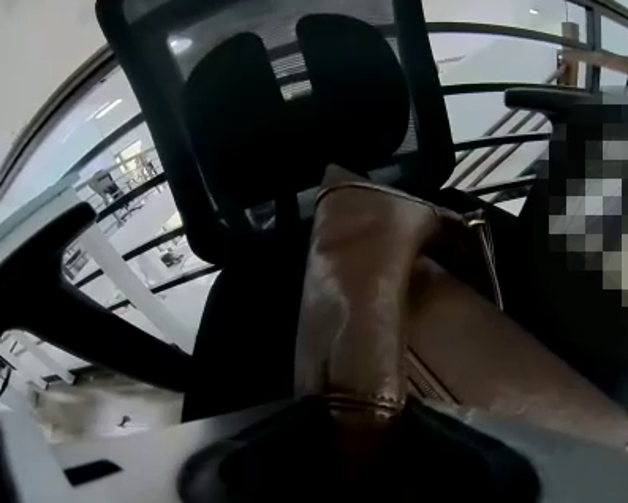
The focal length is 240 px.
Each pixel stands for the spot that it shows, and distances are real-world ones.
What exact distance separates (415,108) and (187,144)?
1.094 ft

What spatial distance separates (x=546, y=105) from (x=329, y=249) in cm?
29.4

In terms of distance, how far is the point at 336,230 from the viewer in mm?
138

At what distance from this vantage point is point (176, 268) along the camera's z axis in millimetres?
858

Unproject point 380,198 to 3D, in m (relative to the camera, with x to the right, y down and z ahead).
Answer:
(0.041, -0.034, 0.146)

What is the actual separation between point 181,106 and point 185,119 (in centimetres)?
2.1

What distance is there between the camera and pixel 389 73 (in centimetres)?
30.4

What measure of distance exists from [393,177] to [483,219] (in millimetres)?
224

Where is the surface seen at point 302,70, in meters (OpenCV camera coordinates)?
(-0.024, -0.255, 0.303)

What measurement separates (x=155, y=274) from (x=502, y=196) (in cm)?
140.4

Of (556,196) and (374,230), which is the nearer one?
(374,230)

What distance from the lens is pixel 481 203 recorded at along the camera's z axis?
0.32m

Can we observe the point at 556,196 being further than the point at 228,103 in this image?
No

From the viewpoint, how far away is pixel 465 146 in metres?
0.63

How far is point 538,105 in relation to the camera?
179 mm

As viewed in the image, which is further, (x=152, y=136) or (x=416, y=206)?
(x=152, y=136)

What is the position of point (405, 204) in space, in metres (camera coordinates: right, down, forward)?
(0.058, -0.031, 0.145)

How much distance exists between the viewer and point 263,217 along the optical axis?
380mm

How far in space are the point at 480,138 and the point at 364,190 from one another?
29.55 inches

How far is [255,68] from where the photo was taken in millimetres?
300

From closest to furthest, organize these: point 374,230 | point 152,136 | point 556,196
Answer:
point 374,230 → point 556,196 → point 152,136

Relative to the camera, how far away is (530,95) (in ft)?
0.60

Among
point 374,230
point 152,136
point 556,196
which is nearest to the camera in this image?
point 374,230
